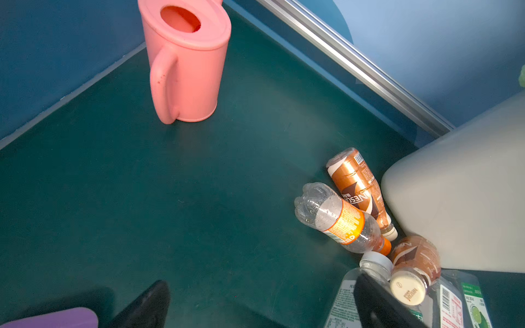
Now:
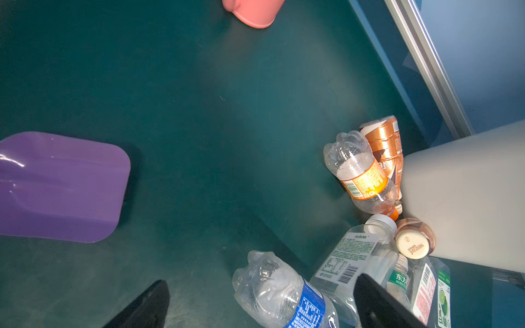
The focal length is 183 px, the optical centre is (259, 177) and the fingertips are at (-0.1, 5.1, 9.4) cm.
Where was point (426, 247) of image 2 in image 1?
[422, 290]
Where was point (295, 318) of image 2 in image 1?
out of view
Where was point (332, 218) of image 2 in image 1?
[325, 264]
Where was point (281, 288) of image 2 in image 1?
out of view
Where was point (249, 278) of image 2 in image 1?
out of view
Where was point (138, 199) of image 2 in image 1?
out of view
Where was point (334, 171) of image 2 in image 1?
[309, 225]
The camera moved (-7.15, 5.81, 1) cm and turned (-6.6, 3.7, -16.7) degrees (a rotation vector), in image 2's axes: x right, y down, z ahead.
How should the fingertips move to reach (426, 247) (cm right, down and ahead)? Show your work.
Same point in image 1: (422, 290)
Lens distortion: small
Corrected for the turn = (422, 290) rotated by (6.6, -3.7, 16.7) degrees = (361, 293)
Shift in x = 361 − 426 = -65 px
Pixels from centre = 361 − 259 = 102 px
Depth = (focal length × move right − pixels from centre × move ahead) / shift = (183 × (-7.15) − 102 × 1) / (-65) = (-1308.45 − 102) / (-65) = -1410.45 / (-65) = 21.7 cm
Right of the camera ≈ 20.0 cm
Down from the camera ≈ 7.8 cm
Offset = (right, down, depth) − fingertips = (20.0, 7.8, 21.7) − (-0.1, 5.1, 9.4) = (20.1, 2.7, 12.3) cm
Between the fingers? no
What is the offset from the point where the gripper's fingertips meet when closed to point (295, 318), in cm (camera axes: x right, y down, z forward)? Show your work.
Same point in image 1: out of view, so can't triangulate
Estimated depth ≈ 16.1 cm
Right of the camera ≈ 3.2 cm
Down from the camera ≈ 11.6 cm
Offset = (right, down, depth) − fingertips = (3.2, 11.6, 16.1) − (-0.1, 5.1, 9.4) = (3.3, 6.5, 6.7) cm
Between the fingers? no
